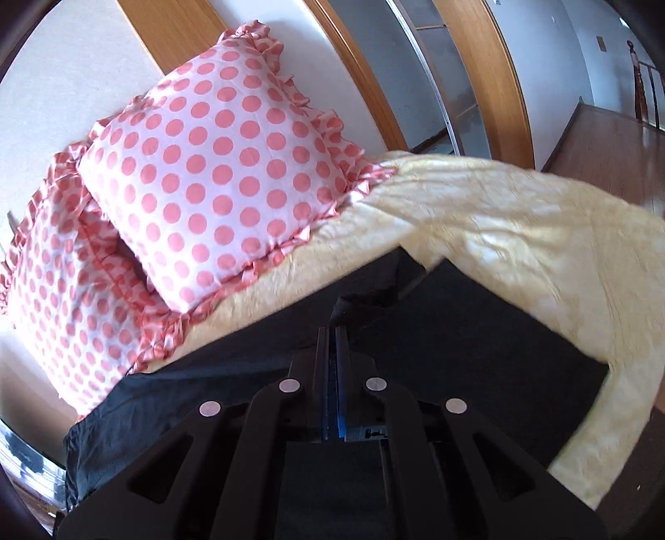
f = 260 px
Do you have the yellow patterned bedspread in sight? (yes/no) yes
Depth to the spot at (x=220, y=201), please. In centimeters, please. 31.8
